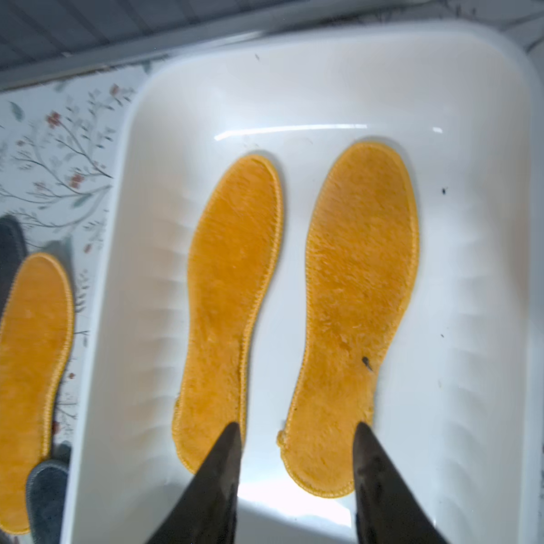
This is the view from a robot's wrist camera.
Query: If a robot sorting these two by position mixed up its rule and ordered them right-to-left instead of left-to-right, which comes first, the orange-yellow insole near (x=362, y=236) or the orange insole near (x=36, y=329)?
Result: The orange-yellow insole.
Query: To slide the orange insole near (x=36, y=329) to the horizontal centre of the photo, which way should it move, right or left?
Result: Right.
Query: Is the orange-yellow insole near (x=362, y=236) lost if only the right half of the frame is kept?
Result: No.
